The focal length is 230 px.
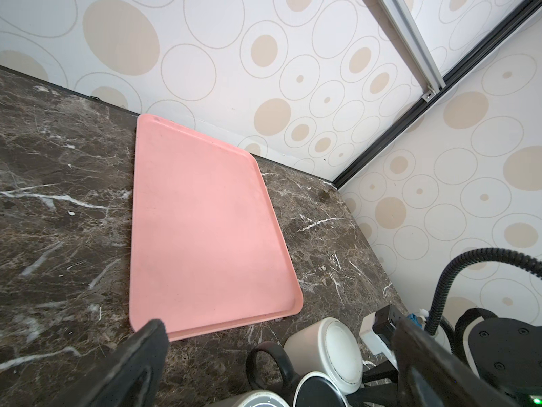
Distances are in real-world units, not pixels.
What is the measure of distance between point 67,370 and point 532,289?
85.9 cm

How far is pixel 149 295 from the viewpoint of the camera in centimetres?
27.2

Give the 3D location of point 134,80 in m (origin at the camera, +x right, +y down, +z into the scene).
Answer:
(-0.255, -0.214, 0.434)

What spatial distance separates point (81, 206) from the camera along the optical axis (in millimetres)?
288

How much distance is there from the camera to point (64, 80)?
0.396 metres

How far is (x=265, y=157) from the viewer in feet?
2.300

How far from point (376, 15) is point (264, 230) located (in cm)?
49.0

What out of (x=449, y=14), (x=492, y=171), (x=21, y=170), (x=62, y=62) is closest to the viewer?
(x=21, y=170)

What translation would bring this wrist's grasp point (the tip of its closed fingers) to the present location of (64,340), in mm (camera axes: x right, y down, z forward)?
(-190, 66, 119)

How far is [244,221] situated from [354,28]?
1.485 feet

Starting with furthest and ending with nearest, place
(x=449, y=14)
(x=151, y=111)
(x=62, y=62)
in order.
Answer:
1. (x=449, y=14)
2. (x=151, y=111)
3. (x=62, y=62)

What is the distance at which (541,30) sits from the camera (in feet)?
1.807

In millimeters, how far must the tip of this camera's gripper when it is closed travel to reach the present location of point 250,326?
263

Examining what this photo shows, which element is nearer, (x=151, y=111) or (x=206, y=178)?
(x=206, y=178)

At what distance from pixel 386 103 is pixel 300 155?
30.2 centimetres

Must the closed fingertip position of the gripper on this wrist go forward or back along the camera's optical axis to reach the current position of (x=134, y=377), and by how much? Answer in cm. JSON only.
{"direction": "back", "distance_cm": 1.7}

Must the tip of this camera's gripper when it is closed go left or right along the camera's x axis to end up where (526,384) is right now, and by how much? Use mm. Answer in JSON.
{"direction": "right", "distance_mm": 185}

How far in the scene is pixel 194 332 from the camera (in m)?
0.278

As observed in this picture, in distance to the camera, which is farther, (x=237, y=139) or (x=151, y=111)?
(x=237, y=139)

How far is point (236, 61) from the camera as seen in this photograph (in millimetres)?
470

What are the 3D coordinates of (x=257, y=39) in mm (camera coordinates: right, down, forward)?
(-25, -303, 451)

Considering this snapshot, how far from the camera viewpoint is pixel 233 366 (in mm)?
285

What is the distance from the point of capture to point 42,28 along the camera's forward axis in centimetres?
34.4

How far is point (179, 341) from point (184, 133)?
0.368 m

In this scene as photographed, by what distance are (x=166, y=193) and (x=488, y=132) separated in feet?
2.689

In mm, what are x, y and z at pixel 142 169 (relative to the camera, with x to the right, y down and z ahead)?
(-203, -50, 367)

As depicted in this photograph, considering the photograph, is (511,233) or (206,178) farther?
(511,233)
